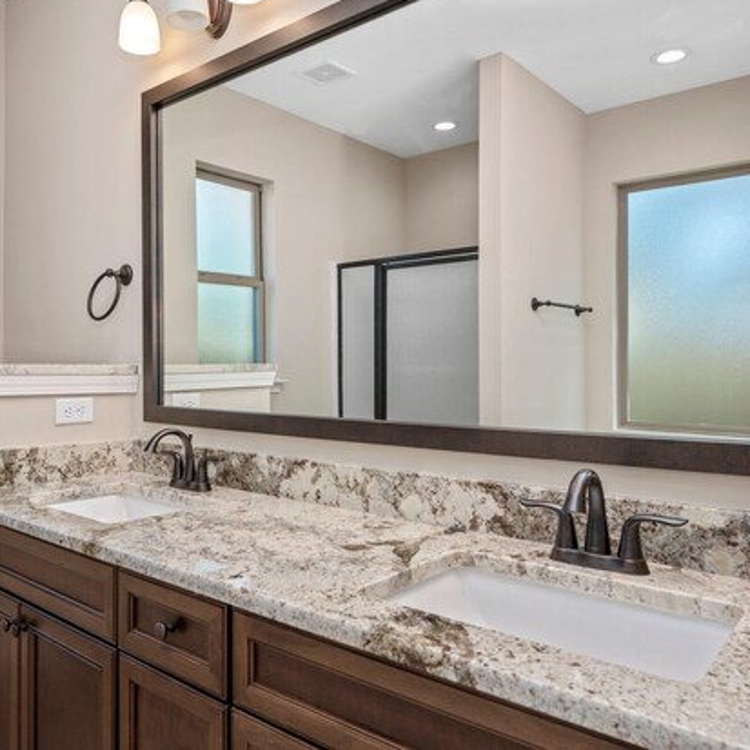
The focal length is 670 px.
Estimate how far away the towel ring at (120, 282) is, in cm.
234.0
